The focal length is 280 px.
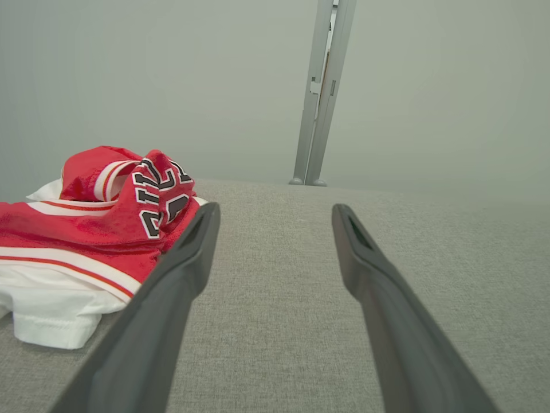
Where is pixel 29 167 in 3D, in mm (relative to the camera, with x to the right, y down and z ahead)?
(-662, -104, 712)

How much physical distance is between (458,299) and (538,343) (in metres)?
0.067

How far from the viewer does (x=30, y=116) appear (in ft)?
2.120

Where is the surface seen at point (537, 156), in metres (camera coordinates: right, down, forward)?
(0.741, -0.141, 0.779)

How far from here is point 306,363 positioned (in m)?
0.206

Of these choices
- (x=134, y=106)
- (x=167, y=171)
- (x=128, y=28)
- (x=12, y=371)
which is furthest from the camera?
(x=134, y=106)

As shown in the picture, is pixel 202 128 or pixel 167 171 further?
pixel 202 128

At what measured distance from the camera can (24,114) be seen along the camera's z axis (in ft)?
2.107

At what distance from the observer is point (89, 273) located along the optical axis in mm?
217

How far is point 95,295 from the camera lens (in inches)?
7.90

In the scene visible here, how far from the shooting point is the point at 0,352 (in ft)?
0.614

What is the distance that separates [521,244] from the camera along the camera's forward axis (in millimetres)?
367

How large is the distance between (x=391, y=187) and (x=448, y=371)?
0.817 meters

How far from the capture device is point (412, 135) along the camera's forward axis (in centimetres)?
73.0

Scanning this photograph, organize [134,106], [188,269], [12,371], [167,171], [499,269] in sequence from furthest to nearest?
[134,106], [499,269], [167,171], [12,371], [188,269]

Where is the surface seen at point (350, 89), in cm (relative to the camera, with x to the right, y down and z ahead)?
(18.2, -28.2, 66.6)

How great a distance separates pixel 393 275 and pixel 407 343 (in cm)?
1.9

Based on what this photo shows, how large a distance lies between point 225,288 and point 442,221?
32.2 centimetres

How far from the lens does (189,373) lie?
7.56 inches

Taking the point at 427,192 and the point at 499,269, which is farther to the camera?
the point at 427,192

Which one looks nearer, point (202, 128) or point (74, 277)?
point (74, 277)

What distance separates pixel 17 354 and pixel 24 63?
2.313 ft

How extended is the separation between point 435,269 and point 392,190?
21.62 inches
